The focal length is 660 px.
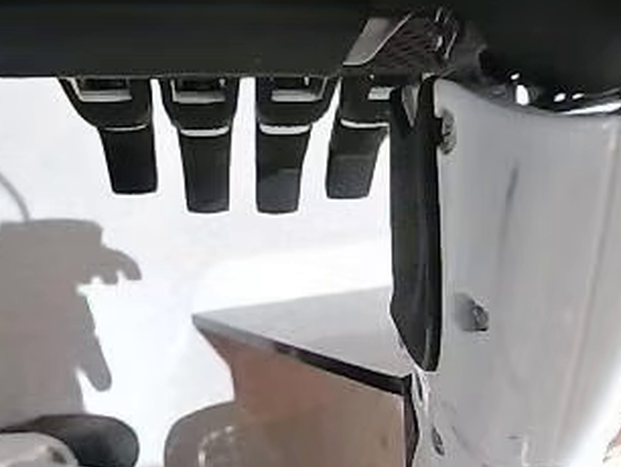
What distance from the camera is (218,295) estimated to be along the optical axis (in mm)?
627

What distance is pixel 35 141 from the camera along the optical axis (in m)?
0.565

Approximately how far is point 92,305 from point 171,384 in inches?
4.05

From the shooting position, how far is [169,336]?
59.9 cm

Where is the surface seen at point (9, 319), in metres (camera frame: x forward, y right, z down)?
(0.537, -0.255, 0.073)

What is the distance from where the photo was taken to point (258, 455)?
0.625 m

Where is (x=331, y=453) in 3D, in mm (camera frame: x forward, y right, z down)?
(658, 20, 220)

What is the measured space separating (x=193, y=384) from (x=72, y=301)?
0.446 ft

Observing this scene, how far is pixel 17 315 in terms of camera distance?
54.0 centimetres

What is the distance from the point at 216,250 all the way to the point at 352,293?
15.4 centimetres

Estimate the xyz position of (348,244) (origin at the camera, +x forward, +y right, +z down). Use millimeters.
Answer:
(696, 37, 12)

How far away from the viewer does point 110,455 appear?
22.09 inches

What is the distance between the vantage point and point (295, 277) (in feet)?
2.186

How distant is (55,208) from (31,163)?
0.044 meters

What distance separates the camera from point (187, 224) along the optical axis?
0.620m

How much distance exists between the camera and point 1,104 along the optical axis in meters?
0.556
